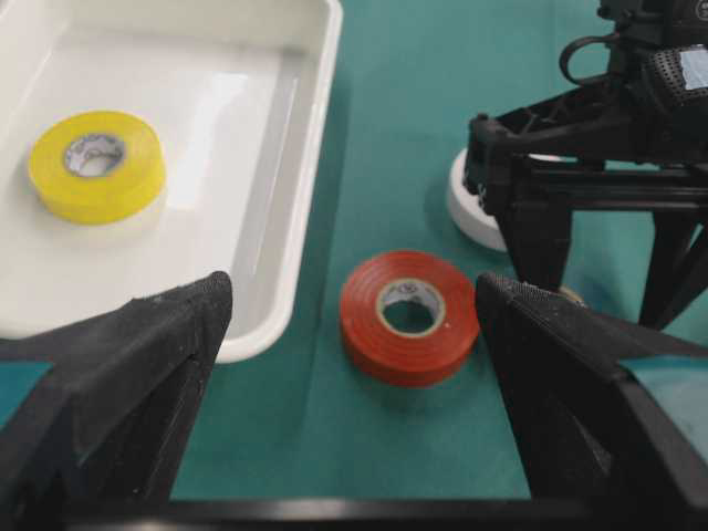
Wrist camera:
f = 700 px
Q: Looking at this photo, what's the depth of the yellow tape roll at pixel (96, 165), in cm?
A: I'd say 42.5 centimetres.
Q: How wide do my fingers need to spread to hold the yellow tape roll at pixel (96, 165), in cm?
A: I'd estimate 7.3 centimetres.
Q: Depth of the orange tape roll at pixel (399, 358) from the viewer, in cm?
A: Approximately 34.8 centimetres.
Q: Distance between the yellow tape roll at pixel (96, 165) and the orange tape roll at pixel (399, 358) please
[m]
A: Roughly 0.220 metres in a straight line.
